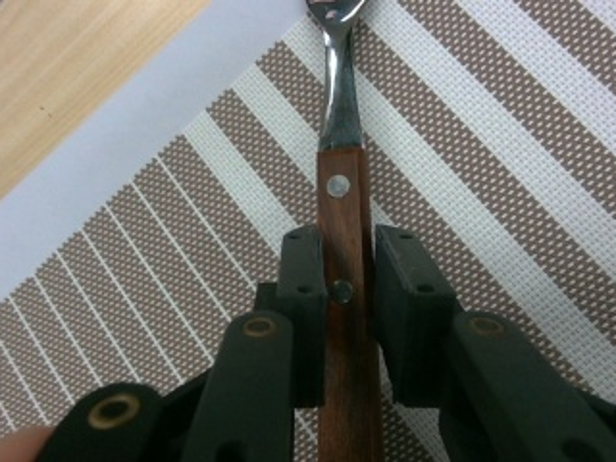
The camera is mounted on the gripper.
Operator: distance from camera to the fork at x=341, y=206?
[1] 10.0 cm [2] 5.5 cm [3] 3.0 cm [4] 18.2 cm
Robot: 1
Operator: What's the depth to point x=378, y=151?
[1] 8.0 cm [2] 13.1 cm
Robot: 2
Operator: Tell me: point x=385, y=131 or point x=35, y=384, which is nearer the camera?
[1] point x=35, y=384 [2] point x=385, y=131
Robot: 2
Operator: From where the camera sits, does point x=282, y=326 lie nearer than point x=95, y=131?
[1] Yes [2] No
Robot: 1
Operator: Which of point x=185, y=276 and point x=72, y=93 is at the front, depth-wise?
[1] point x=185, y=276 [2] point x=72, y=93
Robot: 1
